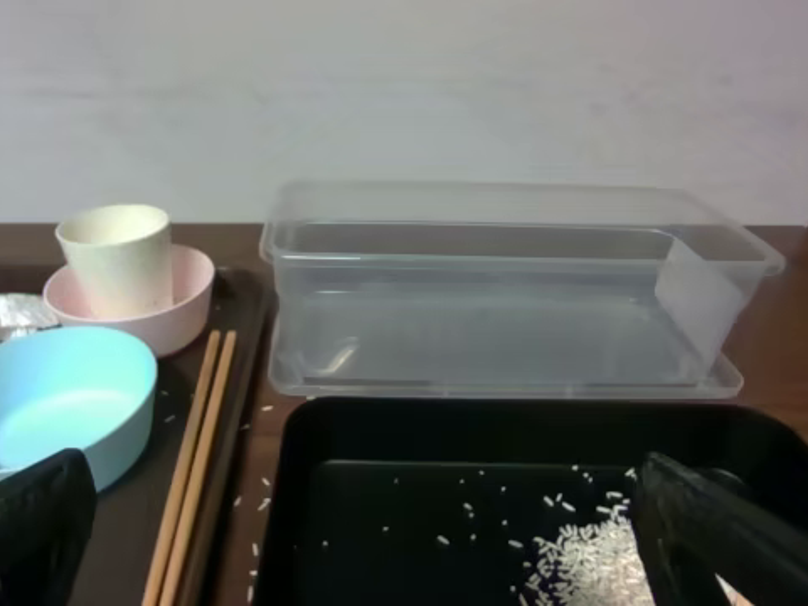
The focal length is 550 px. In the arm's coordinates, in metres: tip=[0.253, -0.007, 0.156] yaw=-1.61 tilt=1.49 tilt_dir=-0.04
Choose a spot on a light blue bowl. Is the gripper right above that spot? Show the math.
Light blue bowl: pixel (51, 394)
Where the gripper would land: below the image
Error right in the image ≈ -0.197 m
Error up in the image ≈ 0.203 m
Image right, in the arm's axes = (cos(yaw), sin(yaw)) = (cos(-1.61), sin(-1.61)) = (-0.039, -0.999)
Image up, in the arm's axes = (-sin(yaw), cos(yaw)) = (0.999, -0.039)
Move = error right * image right + error up * image up = -0.197 * (-0.039, -0.999) + 0.203 * (0.999, -0.039) = (0.210, 0.189) m
New position = tip + move = (0.253, -0.007) + (0.210, 0.189) = (0.463, 0.182) m
Distance to move = sqrt(0.210^2 + 0.189^2) = 0.283 m
Lined up (within 0.02 m)? 0.283 >= 0.02, so no
